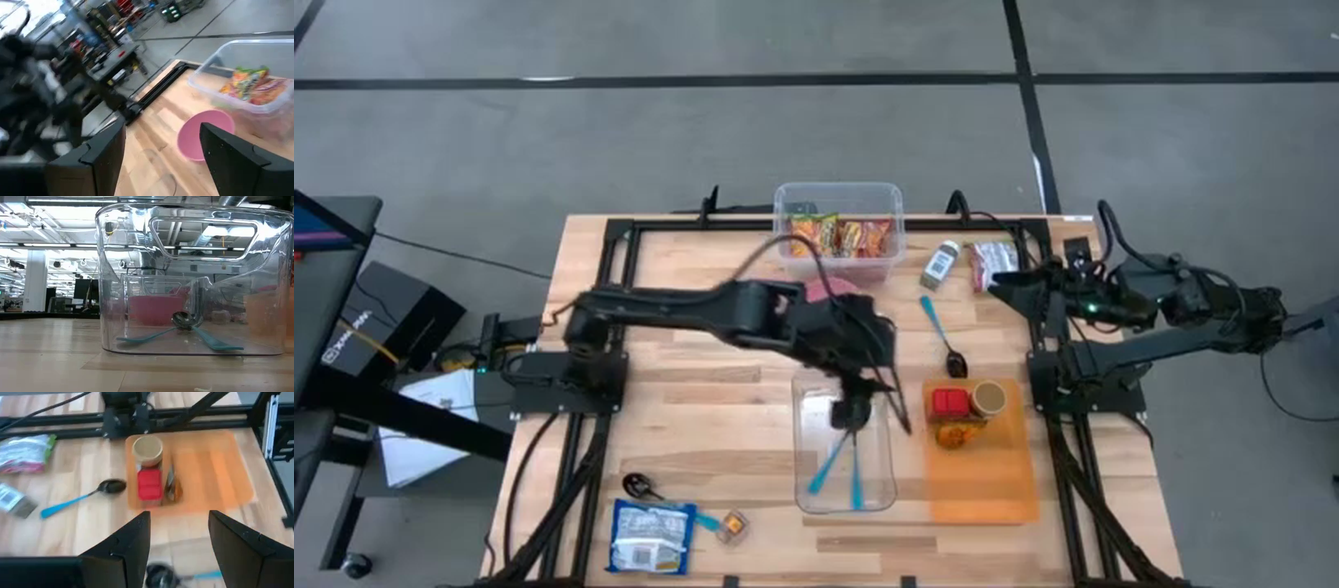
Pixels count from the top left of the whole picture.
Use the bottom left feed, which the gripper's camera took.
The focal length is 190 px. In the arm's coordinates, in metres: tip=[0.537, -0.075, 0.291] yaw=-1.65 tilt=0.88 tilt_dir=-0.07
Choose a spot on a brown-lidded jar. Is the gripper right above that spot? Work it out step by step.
Brown-lidded jar: at (147, 450)
Going straight down, the gripper lands at: (173, 571)
Gap right in the image ~ -0.047 m
Gap up in the image ~ 0.206 m
Image right, in the arm's axes = (cos(yaw), sin(yaw)) = (cos(-1.65), sin(-1.65)) = (-0.079, -0.997)
Image up, in the arm's axes = (-sin(yaw), cos(yaw)) = (0.997, -0.079)
Move = gap right * image right + gap up * image up = -0.047 * (-0.079, -0.997) + 0.206 * (0.997, -0.079) = (0.209, 0.031) m
New position = tip + move = (0.537, -0.075) + (0.209, 0.031) = (0.746, -0.044) m
Length of the move = sqrt(0.209**2 + 0.031**2) = 0.211 m
Lined up (within 0.02 m)? 0.211 >= 0.02, so no
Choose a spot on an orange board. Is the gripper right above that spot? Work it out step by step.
Orange board: at (221, 467)
Going straight down, the gripper lands at: (173, 571)
Gap right in the image ~ 0.130 m
Gap up in the image ~ 0.242 m
Image right, in the arm's axes = (cos(yaw), sin(yaw)) = (cos(-1.65), sin(-1.65)) = (-0.079, -0.997)
Image up, in the arm's axes = (-sin(yaw), cos(yaw)) = (0.997, -0.079)
Move = gap right * image right + gap up * image up = 0.130 * (-0.079, -0.997) + 0.242 * (0.997, -0.079) = (0.231, -0.149) m
New position = tip + move = (0.537, -0.075) + (0.231, -0.149) = (0.768, -0.224) m
Length of the move = sqrt(0.231**2 + (-0.149)**2) = 0.275 m
Lined up (within 0.02 m)? 0.275 >= 0.02, so no
